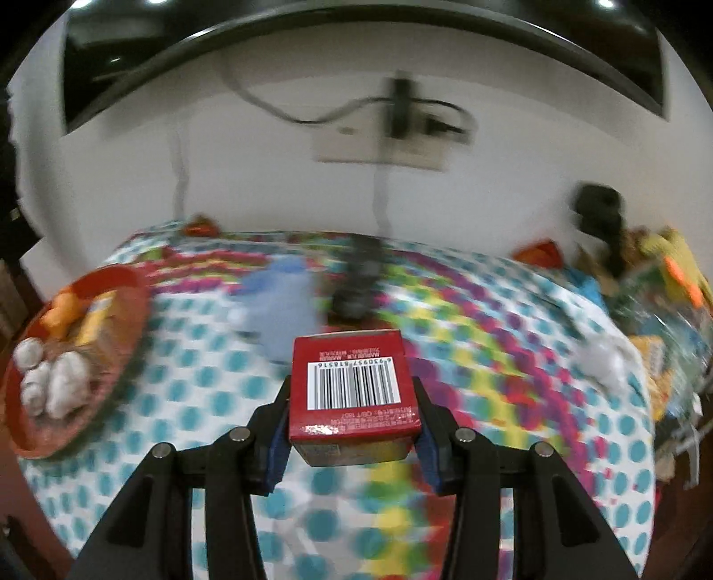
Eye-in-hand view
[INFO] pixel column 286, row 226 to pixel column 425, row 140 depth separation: 12.3 cm
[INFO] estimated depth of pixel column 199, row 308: 29.0 cm
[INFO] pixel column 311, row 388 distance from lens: 9.3 cm
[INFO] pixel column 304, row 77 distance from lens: 26.1 cm
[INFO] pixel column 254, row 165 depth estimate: 35.4 cm
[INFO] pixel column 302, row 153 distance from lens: 33.7 cm
